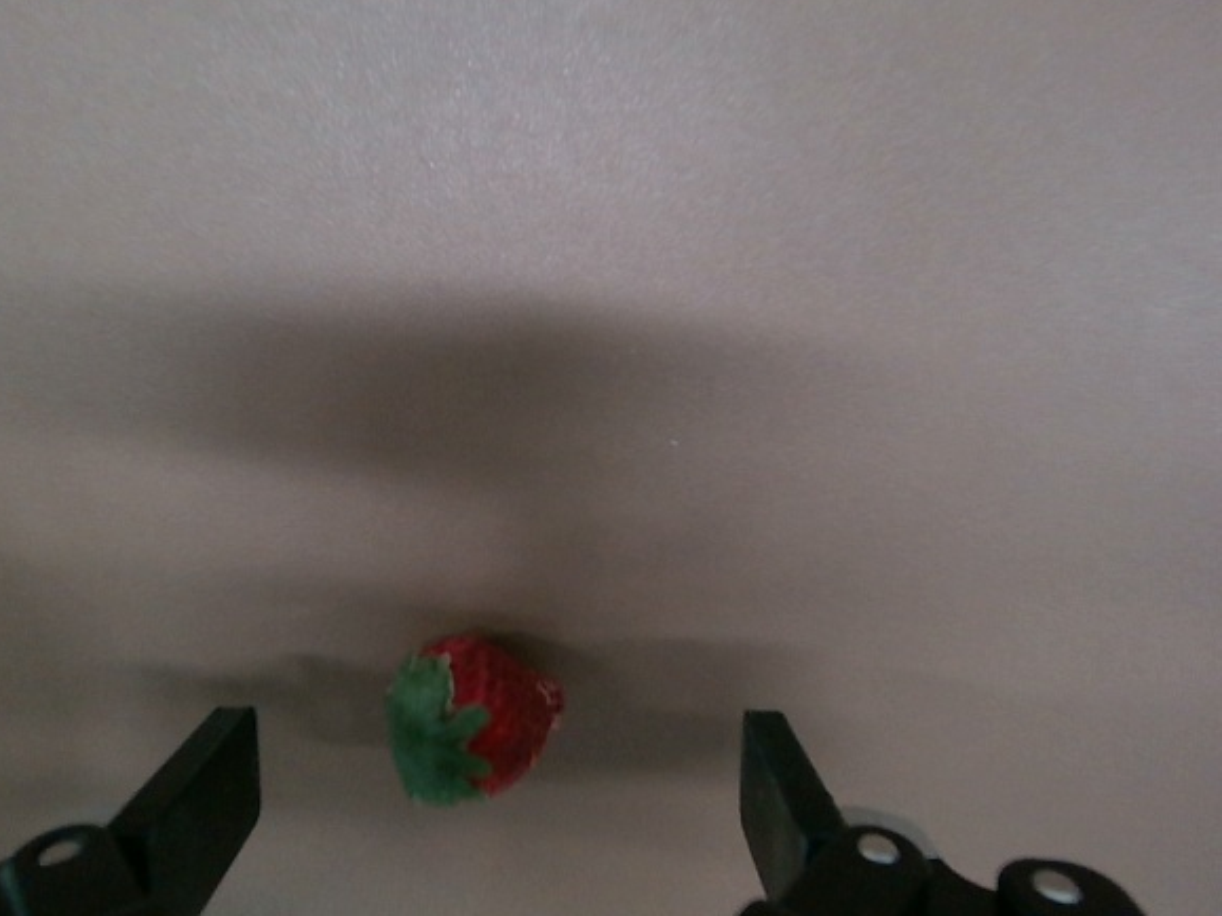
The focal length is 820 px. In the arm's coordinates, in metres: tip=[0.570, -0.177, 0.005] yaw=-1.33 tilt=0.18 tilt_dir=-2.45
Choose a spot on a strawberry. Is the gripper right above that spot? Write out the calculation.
Strawberry: at (473, 714)
Spot straight below the gripper: (501, 727)
Error right in the picture ≈ -0.005 m
Error up in the picture ≈ 0.009 m
Picture right, in the arm's axes = (cos(yaw), sin(yaw)) = (cos(-1.33), sin(-1.33)) = (0.238, -0.971)
Picture up, in the arm's axes = (-sin(yaw), cos(yaw)) = (0.971, 0.238)
Move = error right * picture right + error up * picture up = -0.005 * (0.238, -0.971) + 0.009 * (0.971, 0.238) = (0.008, 0.007) m
Target = tip + move = (0.570, -0.177) + (0.008, 0.007) = (0.578, -0.170) m
Distance to move = sqrt(0.008^2 + 0.007^2) = 0.011 m
Lined up (within 0.02 m)? 0.011 < 0.02, so yes
